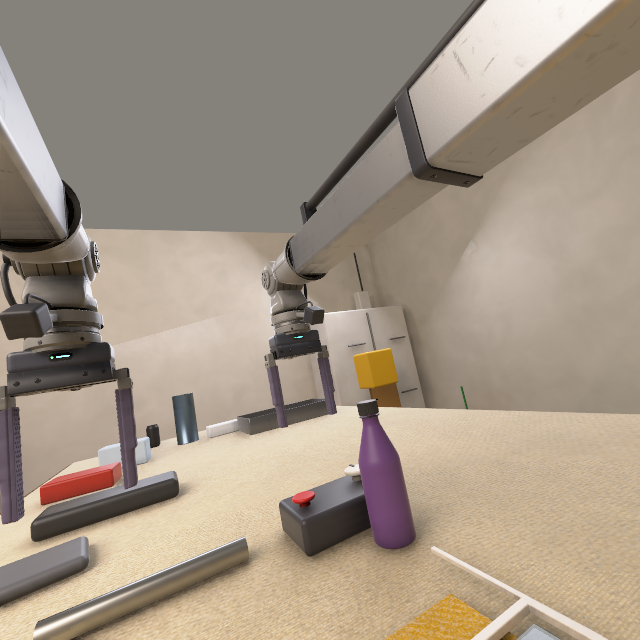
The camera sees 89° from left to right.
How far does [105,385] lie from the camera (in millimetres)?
2880

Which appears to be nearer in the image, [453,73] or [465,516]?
[453,73]

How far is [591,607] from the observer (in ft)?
0.937

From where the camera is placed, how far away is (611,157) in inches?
83.67

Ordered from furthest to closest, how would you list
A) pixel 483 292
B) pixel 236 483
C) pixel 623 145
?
pixel 483 292 → pixel 623 145 → pixel 236 483

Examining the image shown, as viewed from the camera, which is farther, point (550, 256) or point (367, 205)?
point (550, 256)

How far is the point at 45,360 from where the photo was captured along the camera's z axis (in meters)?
0.310

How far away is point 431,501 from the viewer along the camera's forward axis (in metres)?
0.541

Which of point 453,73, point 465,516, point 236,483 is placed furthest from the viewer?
point 236,483

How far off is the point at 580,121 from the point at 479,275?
4.225 ft

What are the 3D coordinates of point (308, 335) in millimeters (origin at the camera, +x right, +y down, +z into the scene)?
(-20, 27, 558)

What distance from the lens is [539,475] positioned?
0.559 meters

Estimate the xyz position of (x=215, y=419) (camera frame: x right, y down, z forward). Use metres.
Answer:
(-1.033, 0.983, 3.206)

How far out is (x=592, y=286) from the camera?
7.507 feet

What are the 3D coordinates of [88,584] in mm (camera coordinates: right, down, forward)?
(-350, 400, 491)

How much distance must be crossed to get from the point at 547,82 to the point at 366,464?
1.413 feet

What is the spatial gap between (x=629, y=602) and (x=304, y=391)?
3.461m

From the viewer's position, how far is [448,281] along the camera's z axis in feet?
11.082

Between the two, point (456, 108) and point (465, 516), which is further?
point (465, 516)

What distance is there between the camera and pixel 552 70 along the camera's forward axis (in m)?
0.179

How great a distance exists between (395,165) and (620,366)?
9.112ft

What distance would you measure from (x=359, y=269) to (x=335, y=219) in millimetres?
4084

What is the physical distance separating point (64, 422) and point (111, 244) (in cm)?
165.1
